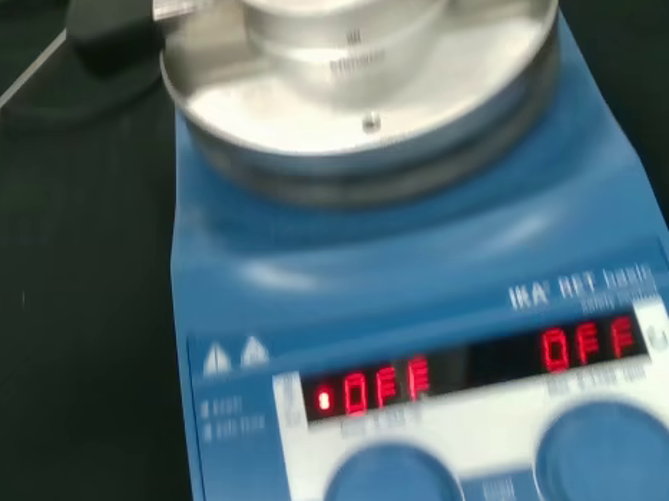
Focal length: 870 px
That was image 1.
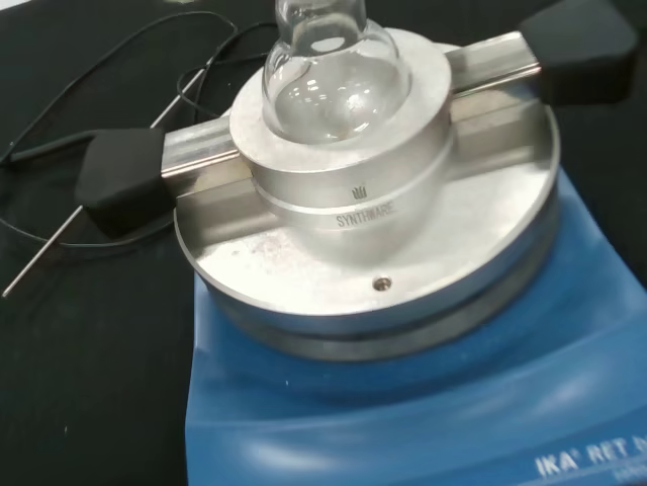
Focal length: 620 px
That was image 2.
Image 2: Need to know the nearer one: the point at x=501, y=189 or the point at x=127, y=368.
the point at x=501, y=189
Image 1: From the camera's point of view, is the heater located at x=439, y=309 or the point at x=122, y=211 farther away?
the point at x=122, y=211
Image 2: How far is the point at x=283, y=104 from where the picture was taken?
21 cm
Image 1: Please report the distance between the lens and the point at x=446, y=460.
26 cm
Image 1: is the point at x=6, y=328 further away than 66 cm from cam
no
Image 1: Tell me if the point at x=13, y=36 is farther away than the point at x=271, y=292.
yes
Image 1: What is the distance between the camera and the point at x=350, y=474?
27 cm
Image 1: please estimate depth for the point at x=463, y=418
27 cm
